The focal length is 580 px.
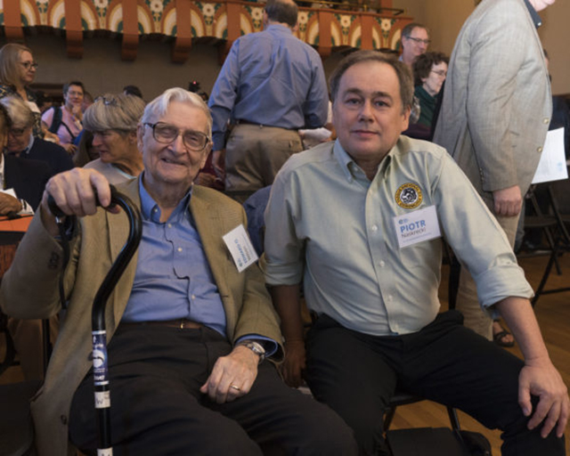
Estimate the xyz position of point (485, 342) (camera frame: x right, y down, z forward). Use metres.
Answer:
(0.57, 0.32, 1.63)

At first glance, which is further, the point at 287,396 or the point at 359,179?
the point at 359,179

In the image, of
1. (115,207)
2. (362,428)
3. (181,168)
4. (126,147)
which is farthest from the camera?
(126,147)

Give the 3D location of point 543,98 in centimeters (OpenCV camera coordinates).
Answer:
(102, -51, 228)

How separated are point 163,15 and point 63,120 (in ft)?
17.4

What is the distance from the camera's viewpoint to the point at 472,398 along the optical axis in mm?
1529

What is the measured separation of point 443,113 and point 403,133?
1.08 m

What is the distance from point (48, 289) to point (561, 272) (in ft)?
15.7

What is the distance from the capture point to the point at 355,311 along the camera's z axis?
5.54 ft

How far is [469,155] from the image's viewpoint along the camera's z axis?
234 centimetres

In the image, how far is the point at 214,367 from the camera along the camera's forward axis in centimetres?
144

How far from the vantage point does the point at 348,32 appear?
12.2 metres

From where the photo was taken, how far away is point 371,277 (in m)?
1.66

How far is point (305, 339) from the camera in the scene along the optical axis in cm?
183

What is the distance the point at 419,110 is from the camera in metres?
3.79

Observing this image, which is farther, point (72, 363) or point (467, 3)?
point (467, 3)

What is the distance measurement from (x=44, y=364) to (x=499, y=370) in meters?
1.26

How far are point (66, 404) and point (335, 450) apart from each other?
24.8 inches

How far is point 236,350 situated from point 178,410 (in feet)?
0.96

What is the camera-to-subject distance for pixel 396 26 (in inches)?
492

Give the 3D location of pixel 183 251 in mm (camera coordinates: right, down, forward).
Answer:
(-288, 67, 1646)

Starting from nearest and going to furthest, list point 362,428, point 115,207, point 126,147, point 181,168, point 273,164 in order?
point 115,207, point 362,428, point 181,168, point 126,147, point 273,164

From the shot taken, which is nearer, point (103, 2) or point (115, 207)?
point (115, 207)
